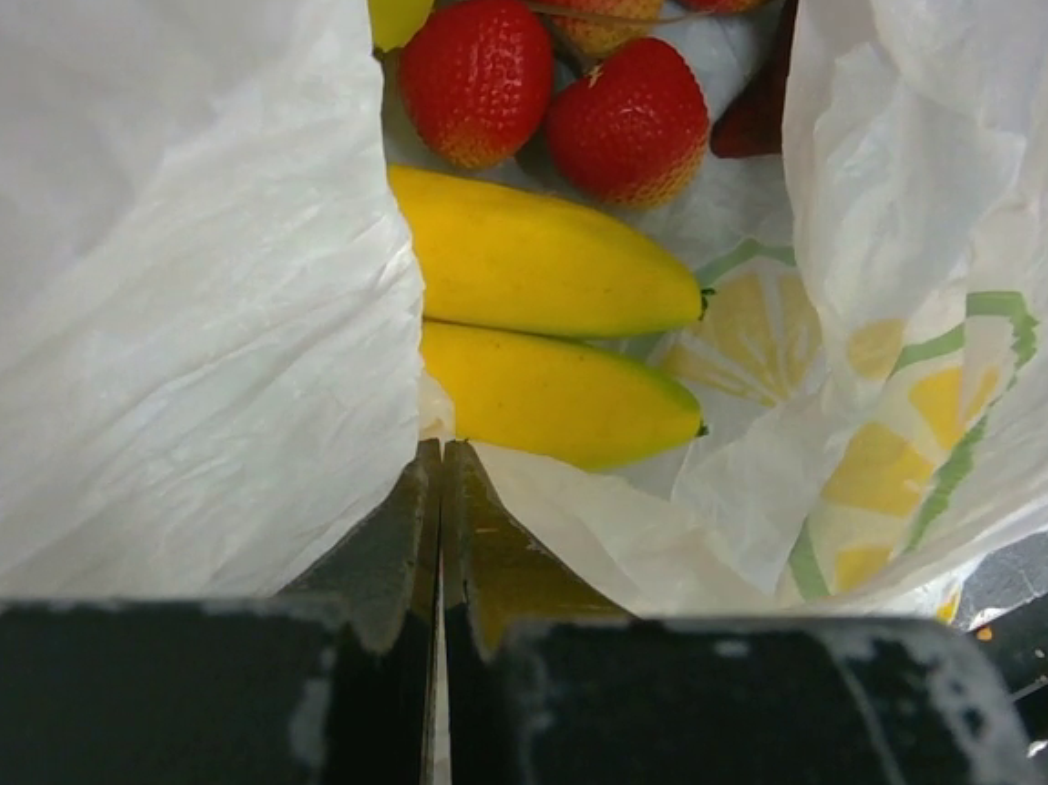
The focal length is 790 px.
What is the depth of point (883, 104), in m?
0.15
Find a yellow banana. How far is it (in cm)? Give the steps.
Position in the image: (534, 266)
Edge pixels: (527, 331), (553, 197)
Apparent size = sqrt((553 - 527)^2 + (331 - 197)^2) = 136 px
Actual size: about 3.1 cm
Distance from the camera = focal length * actual size / apparent size = 790 * 3.1 / 136 = 18.0 cm
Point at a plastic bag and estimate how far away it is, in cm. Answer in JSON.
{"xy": [101, 294], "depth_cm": 15.4}
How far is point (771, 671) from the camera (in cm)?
3.3
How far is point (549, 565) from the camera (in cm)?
9.0
